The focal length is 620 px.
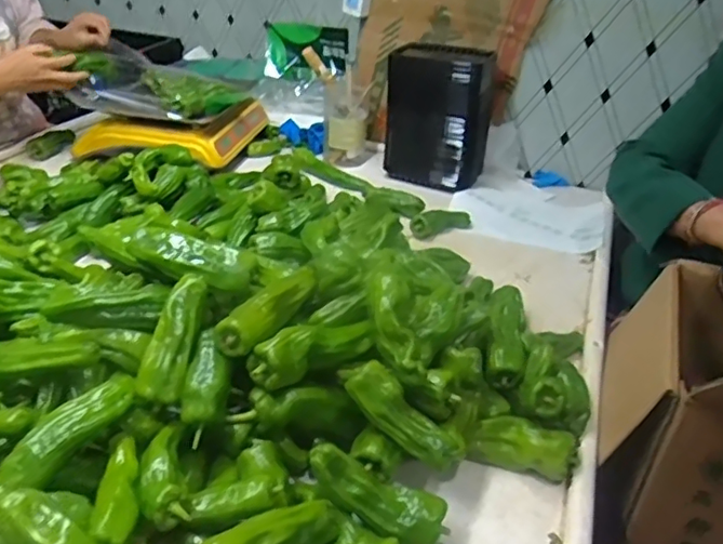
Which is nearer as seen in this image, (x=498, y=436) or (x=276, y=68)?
(x=498, y=436)

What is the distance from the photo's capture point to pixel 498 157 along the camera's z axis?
1.333 metres

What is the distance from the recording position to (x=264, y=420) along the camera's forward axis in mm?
586

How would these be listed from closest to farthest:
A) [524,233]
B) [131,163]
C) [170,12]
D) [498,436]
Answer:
[498,436]
[131,163]
[524,233]
[170,12]

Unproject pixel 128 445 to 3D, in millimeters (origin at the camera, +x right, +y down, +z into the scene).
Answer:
(-209, 155, 552)

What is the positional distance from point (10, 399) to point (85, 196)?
1.746 ft

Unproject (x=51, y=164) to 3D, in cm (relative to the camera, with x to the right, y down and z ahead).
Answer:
(-63.6, -21.9, 127.1)

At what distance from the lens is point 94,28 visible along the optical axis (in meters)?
1.226

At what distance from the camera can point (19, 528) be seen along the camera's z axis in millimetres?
270

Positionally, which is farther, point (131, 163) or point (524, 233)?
point (524, 233)

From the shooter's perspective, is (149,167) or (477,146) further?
(477,146)

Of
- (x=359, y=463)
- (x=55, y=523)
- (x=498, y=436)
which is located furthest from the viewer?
(x=498, y=436)

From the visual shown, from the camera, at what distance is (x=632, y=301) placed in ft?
3.556

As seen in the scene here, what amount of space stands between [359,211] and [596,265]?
0.404m

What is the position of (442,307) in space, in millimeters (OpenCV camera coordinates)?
(90, 40, 689)

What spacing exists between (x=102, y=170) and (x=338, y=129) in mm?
483

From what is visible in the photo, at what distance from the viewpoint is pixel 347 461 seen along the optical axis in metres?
0.557

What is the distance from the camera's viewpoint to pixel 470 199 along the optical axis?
1214 mm

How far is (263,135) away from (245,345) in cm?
100.4

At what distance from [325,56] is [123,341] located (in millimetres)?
1032

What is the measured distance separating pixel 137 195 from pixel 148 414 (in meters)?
0.541

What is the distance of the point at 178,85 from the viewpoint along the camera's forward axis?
4.079 ft

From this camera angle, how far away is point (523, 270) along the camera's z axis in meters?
1.012
